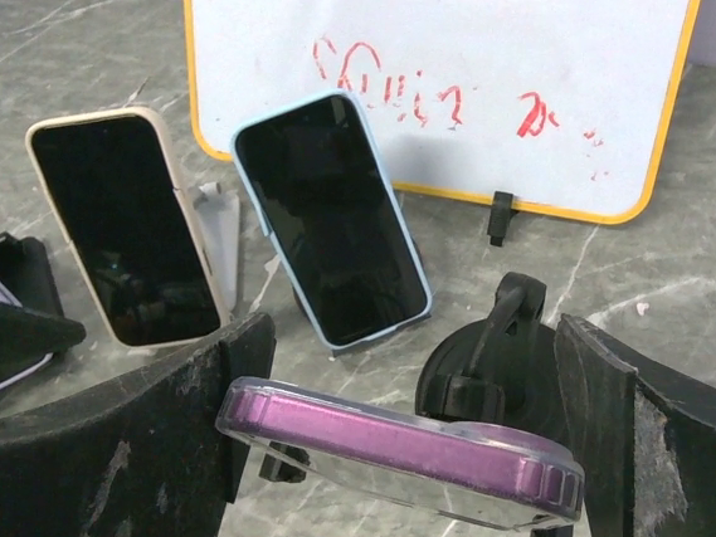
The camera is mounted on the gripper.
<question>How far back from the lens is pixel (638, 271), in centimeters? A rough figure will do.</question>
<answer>The depth is 35 cm.</answer>
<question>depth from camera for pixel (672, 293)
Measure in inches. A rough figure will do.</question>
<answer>The camera is 13 in from pixel (672, 293).</answer>
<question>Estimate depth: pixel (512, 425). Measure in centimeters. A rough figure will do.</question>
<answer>Looks like 31 cm.</answer>
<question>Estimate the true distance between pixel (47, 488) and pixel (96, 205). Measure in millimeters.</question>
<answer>About 299 mm.</answer>
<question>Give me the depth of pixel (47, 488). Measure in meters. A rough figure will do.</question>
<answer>It's 0.07 m away.</answer>
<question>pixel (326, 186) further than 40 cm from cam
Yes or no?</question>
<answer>no</answer>
